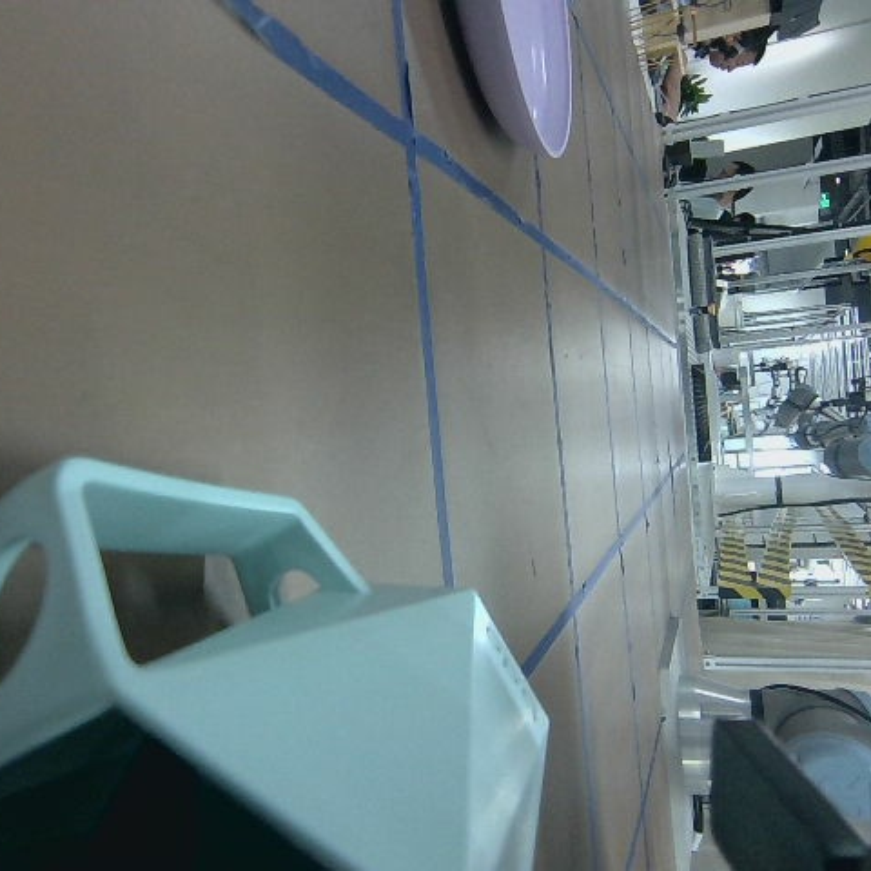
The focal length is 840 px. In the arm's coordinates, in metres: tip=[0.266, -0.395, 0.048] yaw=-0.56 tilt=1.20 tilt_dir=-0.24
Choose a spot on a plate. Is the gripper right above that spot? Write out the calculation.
Plate: at (501, 55)
Where the gripper would land: (449, 740)
Gap right in the picture ~ 0.171 m
Gap up in the picture ~ 0.260 m
Picture right, in the arm's axes = (cos(yaw), sin(yaw)) = (cos(-0.56), sin(-0.56)) = (0.847, -0.531)
Picture up, in the arm's axes = (-sin(yaw), cos(yaw)) = (0.531, 0.847)
Move = gap right * picture right + gap up * picture up = 0.171 * (0.847, -0.531) + 0.260 * (0.531, 0.847) = (0.283, 0.129) m
New position = tip + move = (0.266, -0.395) + (0.283, 0.129) = (0.549, -0.266) m
Distance to move = sqrt(0.283**2 + 0.129**2) = 0.311 m
Lined up (within 0.02 m)? 0.311 >= 0.02, so no
